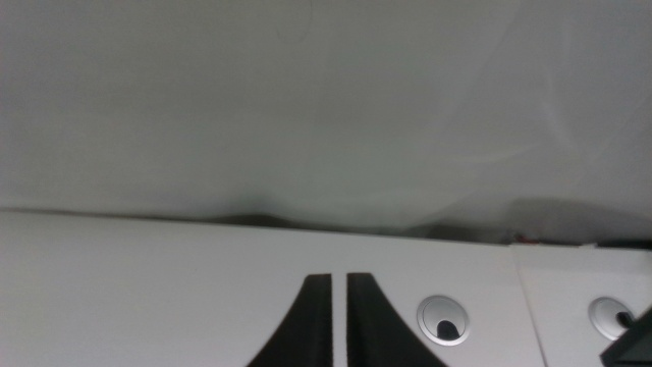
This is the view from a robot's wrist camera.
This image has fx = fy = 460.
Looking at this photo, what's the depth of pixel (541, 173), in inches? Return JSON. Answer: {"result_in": 21.2}
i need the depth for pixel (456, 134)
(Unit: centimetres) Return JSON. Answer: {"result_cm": 47.7}
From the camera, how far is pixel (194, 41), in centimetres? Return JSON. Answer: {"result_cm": 37.1}
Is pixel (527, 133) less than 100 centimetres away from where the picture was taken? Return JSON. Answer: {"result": true}
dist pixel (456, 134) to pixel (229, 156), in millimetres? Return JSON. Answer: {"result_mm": 237}
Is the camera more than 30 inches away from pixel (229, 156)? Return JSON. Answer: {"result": false}
